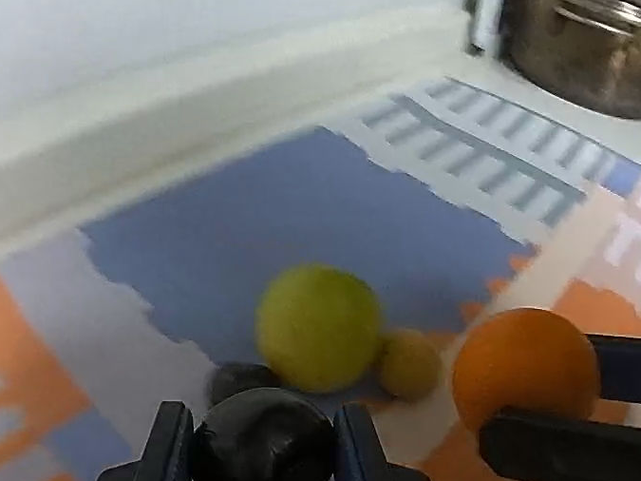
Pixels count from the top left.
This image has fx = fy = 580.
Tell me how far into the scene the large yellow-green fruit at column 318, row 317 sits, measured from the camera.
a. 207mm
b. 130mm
a
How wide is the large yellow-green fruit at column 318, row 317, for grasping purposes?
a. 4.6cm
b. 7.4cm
a
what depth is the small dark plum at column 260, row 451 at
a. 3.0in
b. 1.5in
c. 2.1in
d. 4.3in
d
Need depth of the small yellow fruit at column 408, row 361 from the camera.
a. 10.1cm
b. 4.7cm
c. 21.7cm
c
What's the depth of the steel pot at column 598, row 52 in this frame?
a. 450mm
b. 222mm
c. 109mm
a
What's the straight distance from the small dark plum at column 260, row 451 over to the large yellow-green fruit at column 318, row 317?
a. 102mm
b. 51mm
a
